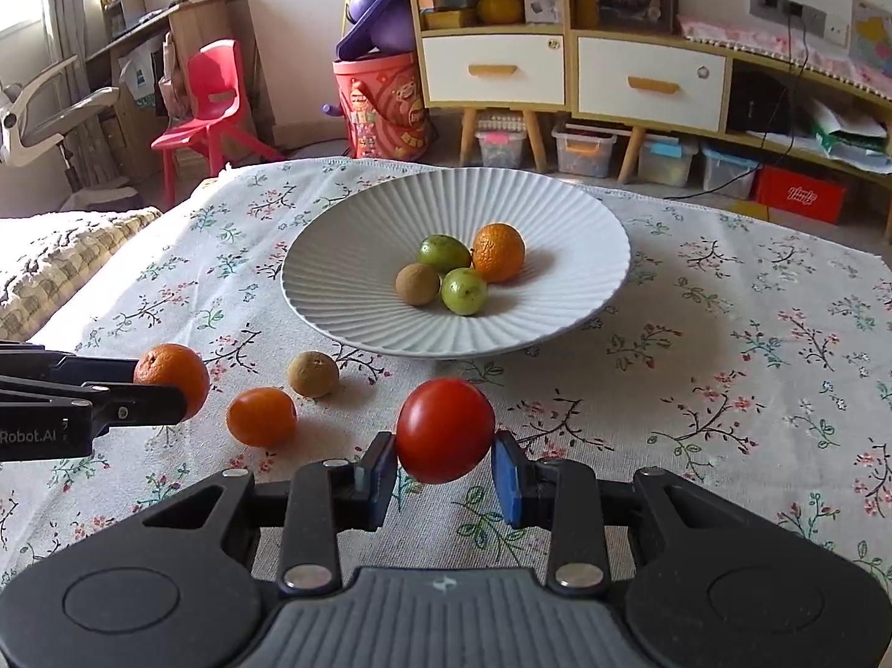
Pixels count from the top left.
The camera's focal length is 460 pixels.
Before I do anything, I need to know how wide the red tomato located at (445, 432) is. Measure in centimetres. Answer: approximately 2.9 cm
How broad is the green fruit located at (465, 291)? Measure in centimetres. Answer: approximately 2.7 cm
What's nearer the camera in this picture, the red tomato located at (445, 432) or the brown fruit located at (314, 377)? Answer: the red tomato
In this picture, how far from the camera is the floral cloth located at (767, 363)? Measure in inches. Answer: approximately 8.7 in
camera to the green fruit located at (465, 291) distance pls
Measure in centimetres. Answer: approximately 24.6 cm
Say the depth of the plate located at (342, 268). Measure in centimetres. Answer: approximately 28.2 cm
